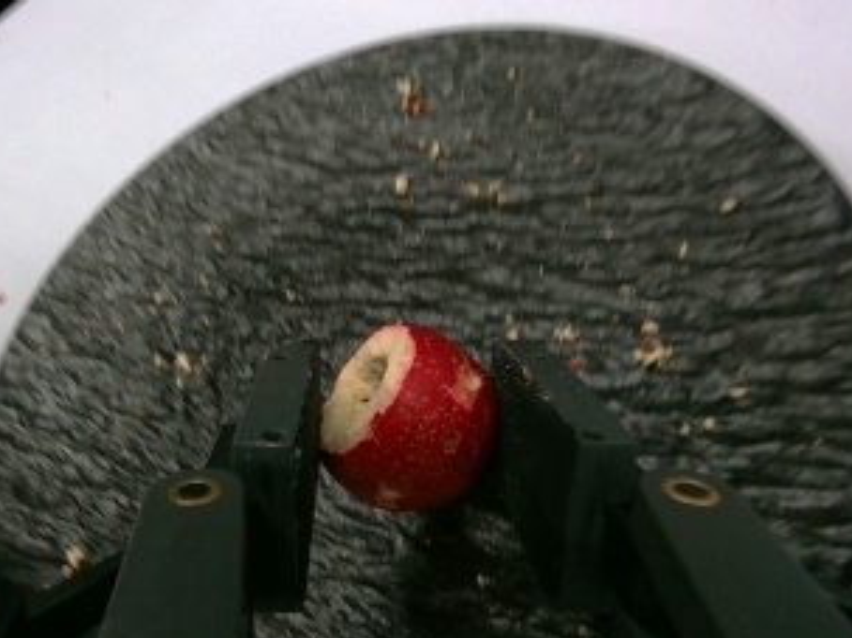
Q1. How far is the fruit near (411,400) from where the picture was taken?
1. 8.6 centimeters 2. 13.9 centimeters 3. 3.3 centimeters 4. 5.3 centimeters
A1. 1

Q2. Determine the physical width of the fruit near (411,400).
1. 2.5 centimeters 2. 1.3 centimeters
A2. 1

